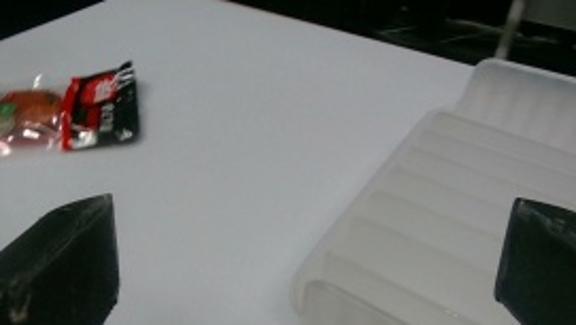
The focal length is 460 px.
Can you tell if the surface at (262, 258) is more than 20cm away from the camera? Write 1 for yes and 0 for no.
Answer: 1
please estimate depth for the surface at (517, 24)
Tell me briefly.
Answer: The surface at (517, 24) sits about 165.7cm away.
Which sits closer to the camera, the surface at (553, 37) or the surface at (196, 47), in this frame? Tell me briefly.
Answer: Looks like the surface at (196, 47).
So how far away from us is the surface at (73, 128) in this picture? Tell me briefly.
Answer: 39.6cm.
